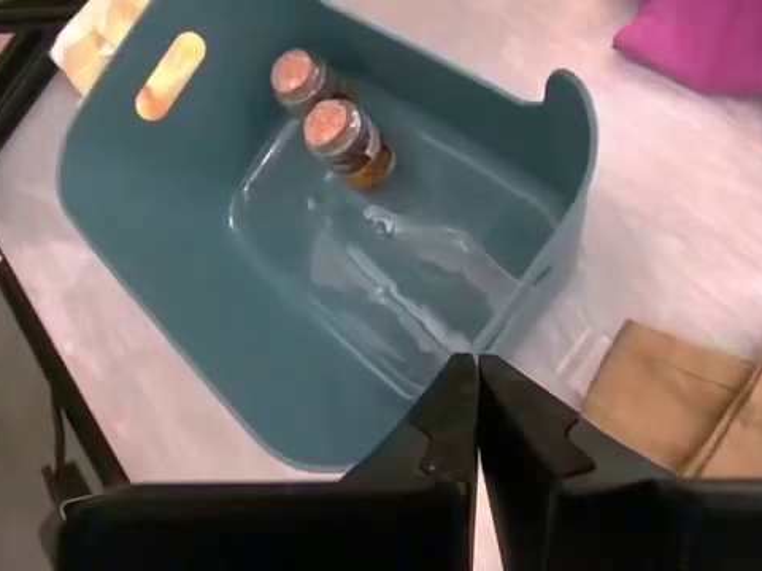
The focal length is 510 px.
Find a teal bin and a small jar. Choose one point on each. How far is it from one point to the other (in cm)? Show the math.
Teal bin: pixel (315, 284), depth ≈ 34.2 cm
Small jar: pixel (346, 143), depth ≈ 29.6 cm
Offset across the image ≈ 8.6 cm
Depth offset = 34.2 - 29.6 = 4.6 cm
Total distance = √(offset across the image² + depth offset²) = √(8.6² + 4.6²) = 9.8 cm
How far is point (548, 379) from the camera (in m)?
0.284
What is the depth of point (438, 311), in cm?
30.8
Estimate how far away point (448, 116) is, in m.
0.309
